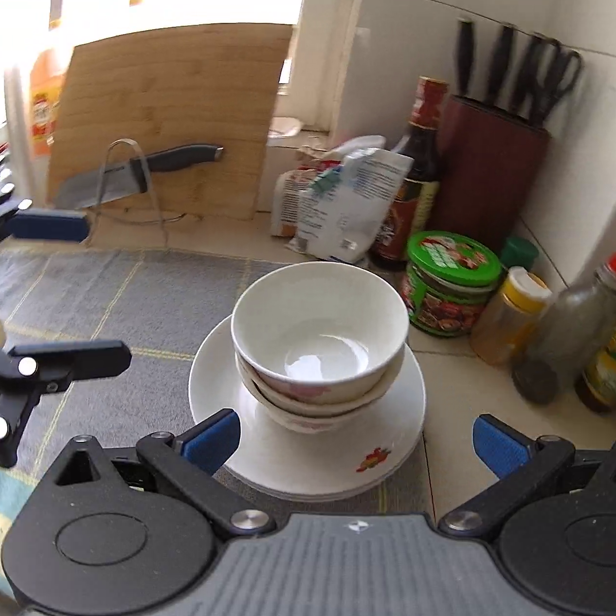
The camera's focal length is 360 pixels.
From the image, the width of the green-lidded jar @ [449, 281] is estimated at 9.5 cm.
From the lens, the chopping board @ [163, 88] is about 32.6 cm away.
